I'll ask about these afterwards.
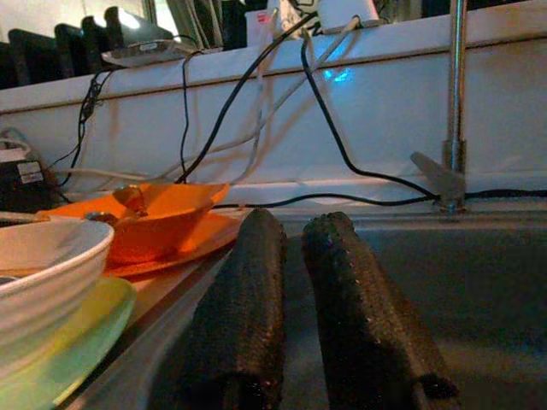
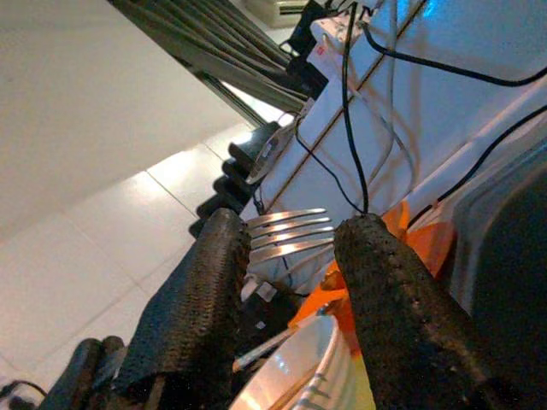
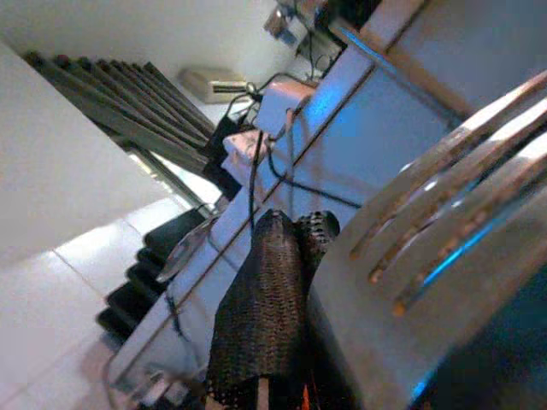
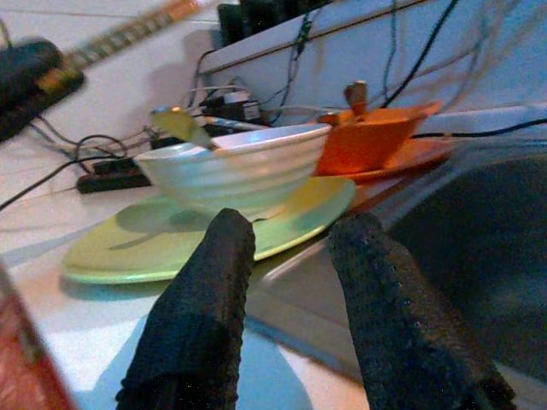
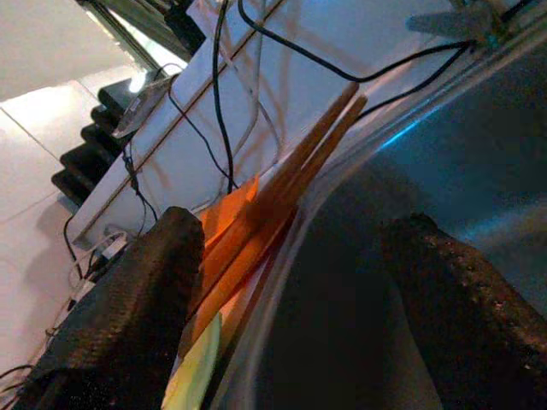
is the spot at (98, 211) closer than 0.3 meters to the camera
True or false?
false
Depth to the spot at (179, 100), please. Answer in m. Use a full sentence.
Measured from the camera, the spot at (179, 100) is 0.524 meters away.
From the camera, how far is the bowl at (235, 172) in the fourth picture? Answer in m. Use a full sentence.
The depth of the bowl at (235, 172) in the fourth picture is 0.218 meters.
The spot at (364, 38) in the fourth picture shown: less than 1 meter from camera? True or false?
true
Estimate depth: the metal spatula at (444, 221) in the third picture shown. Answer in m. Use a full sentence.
Seen from the camera, the metal spatula at (444, 221) in the third picture shown lies at a depth of 0.066 meters.
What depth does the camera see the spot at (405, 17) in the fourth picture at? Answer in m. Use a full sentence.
The estimated depth of the spot at (405, 17) in the fourth picture from the camera is 0.488 meters.
